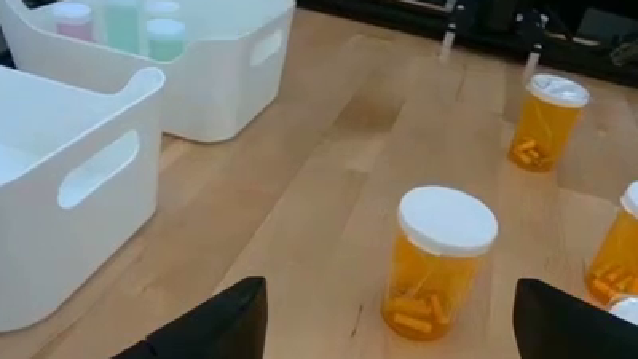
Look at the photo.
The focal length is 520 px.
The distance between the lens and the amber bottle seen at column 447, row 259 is 23 centimetres.
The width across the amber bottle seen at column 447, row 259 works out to 4 centimetres.
